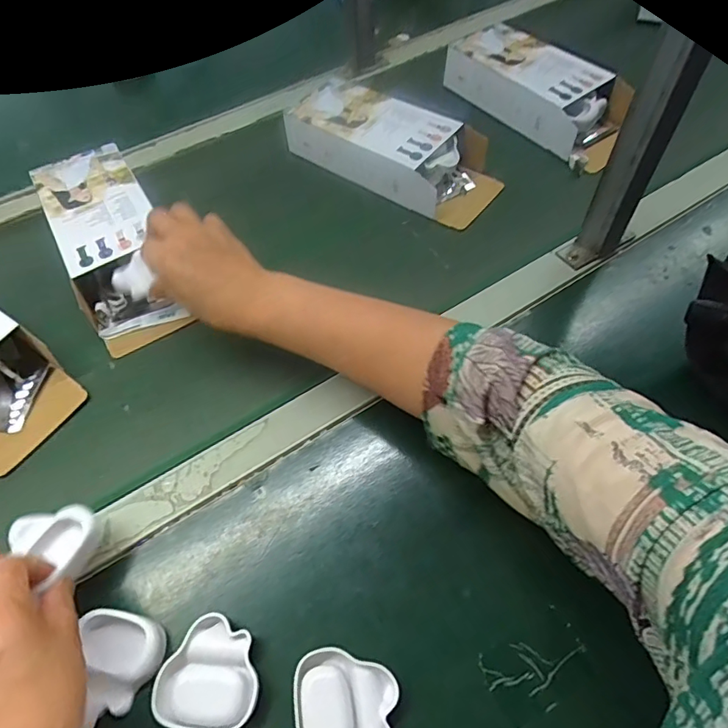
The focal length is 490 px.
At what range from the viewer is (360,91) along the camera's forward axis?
0.555 metres

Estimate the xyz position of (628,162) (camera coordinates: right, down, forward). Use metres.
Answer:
(0.209, -0.160, 0.387)

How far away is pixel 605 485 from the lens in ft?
0.806

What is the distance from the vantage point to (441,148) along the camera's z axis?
516mm

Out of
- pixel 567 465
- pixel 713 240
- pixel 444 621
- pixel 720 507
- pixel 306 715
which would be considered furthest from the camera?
pixel 713 240

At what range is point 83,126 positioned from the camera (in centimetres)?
61.0

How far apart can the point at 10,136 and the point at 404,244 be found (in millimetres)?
514

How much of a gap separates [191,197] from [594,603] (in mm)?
575

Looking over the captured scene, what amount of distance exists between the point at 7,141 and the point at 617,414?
739 millimetres

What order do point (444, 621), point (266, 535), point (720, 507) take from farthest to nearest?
point (266, 535)
point (444, 621)
point (720, 507)

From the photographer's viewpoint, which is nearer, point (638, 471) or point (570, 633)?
point (638, 471)

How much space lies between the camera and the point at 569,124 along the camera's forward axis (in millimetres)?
503

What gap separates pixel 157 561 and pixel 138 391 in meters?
0.154

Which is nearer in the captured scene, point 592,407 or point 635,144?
point 592,407

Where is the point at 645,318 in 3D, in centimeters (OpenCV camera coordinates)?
(23.8, -3.8, 41.1)

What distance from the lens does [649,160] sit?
0.380m

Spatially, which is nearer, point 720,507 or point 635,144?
point 720,507

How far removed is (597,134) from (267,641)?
1.963ft

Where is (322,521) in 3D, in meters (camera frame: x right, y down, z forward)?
(-0.031, 0.119, 0.367)

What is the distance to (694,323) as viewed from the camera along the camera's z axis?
380 millimetres

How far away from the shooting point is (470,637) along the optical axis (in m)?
0.324

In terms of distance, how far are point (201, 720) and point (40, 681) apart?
0.322ft

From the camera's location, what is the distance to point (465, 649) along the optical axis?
320 millimetres
